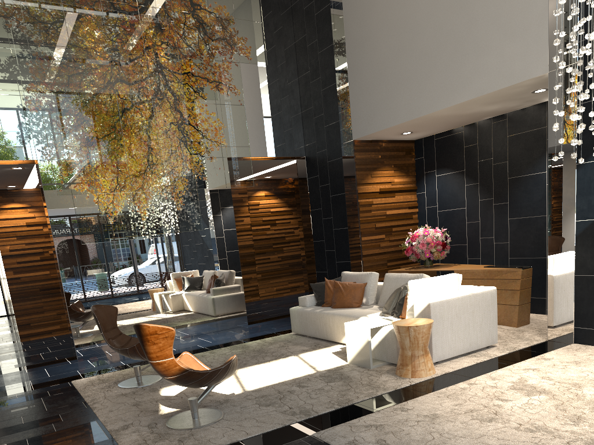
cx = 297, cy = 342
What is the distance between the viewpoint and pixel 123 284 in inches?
298

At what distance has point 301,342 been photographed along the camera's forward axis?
271 inches

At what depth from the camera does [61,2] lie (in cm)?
590

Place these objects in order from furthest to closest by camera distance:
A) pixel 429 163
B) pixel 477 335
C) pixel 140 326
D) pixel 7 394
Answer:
pixel 429 163 > pixel 7 394 > pixel 477 335 > pixel 140 326

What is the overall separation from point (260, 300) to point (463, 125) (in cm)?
612

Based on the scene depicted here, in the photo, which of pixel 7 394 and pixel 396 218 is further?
pixel 396 218

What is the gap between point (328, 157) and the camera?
8384mm

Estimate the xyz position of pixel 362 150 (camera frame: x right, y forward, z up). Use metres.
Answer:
(1.03, 7.87, 3.03)

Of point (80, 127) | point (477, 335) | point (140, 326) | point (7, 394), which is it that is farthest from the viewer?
point (80, 127)

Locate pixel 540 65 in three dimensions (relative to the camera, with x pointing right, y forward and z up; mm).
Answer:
(2500, 5126, 2840)

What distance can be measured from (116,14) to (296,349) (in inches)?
187

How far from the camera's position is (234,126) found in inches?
283

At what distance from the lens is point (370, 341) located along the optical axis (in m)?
5.18

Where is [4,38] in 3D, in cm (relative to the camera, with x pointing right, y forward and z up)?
(-330, 565, 344)

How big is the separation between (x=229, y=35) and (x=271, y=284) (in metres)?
5.97

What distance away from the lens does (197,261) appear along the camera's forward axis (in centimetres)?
812

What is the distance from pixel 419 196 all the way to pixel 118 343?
5.63 m

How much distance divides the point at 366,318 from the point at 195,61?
4.34 meters

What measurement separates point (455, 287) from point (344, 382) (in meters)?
1.71

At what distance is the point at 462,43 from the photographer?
584 cm

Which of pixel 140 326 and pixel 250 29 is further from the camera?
pixel 250 29

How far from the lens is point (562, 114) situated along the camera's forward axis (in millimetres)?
3525

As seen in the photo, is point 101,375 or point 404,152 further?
point 404,152
